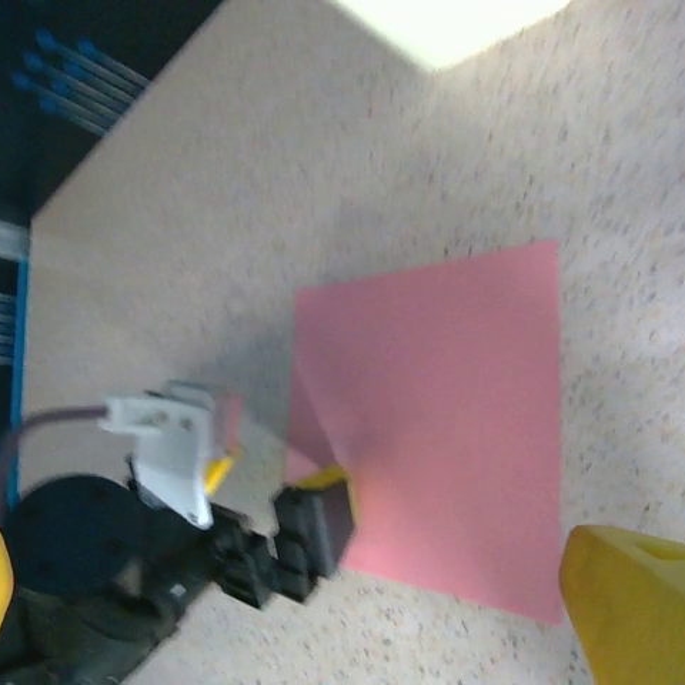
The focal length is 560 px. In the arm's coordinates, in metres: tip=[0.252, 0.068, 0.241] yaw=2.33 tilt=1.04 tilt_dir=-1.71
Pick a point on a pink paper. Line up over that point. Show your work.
Pink paper: pixel (425, 367)
Spot straight below the gripper: (659, 522)
Offset right in the picture ≈ -0.108 m
Offset up in the picture ≈ 0.091 m
Picture right, in the arm's axes = (cos(yaw), sin(yaw)) = (cos(2.33), sin(2.33)) = (-0.688, 0.725)
Picture up, in the arm's axes = (-sin(yaw), cos(yaw)) = (-0.725, -0.688)
Move = offset right × picture right + offset up × picture up = -0.108 × (-0.688, 0.725) + 0.091 × (-0.725, -0.688) = (0.008, -0.141) m
Goal = tip + move = (0.252, 0.068) + (0.008, -0.141) = (0.260, -0.073) m
Length of the move = √(0.008² + (-0.141)²) = 0.141 m
Lined up to begin with (within 0.02 m)? 0.141 ≥ 0.02, so no
